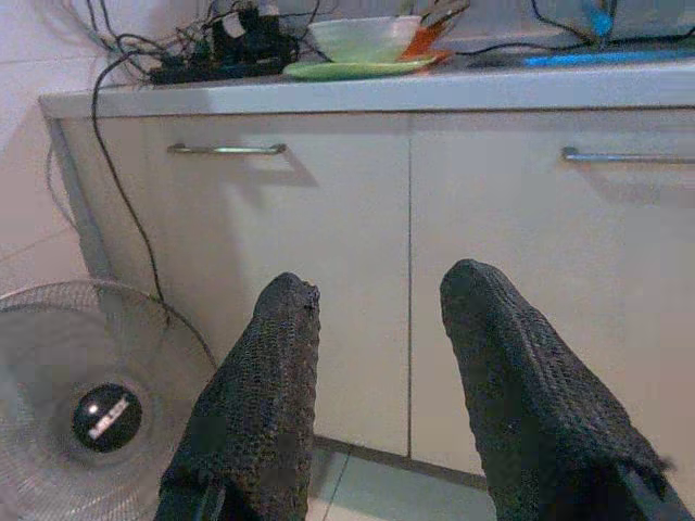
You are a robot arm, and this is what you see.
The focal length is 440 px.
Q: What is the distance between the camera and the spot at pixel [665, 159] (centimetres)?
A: 46.6 centimetres
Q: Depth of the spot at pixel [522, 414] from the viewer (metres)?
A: 0.064 metres
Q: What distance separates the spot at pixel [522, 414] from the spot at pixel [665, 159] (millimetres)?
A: 524 millimetres
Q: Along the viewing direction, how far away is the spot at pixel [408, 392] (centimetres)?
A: 78.3 centimetres
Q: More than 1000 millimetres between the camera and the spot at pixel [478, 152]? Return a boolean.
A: false
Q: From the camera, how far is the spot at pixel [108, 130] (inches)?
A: 28.9 inches
